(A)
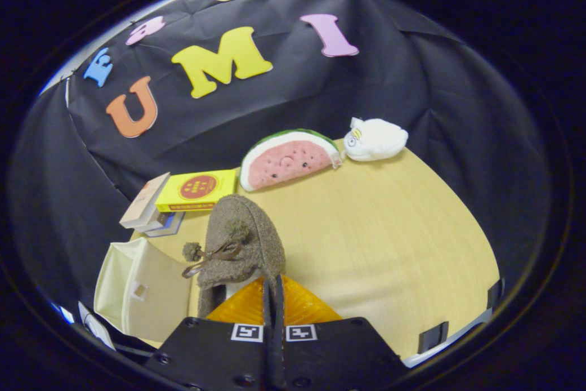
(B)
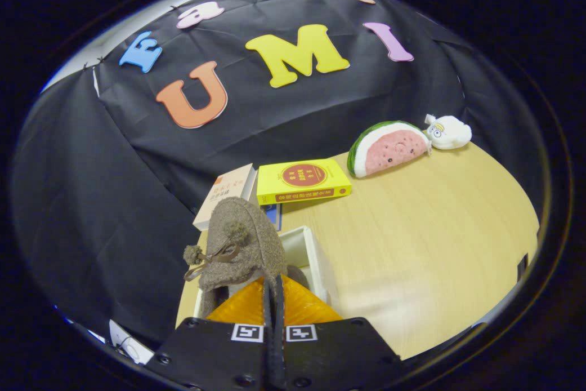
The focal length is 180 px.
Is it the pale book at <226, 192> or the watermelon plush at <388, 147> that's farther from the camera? the pale book
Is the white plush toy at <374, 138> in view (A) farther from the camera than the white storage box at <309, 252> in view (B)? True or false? true
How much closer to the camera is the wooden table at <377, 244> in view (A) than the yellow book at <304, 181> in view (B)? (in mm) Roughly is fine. 202 millimetres
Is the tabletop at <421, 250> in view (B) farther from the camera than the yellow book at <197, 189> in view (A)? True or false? false
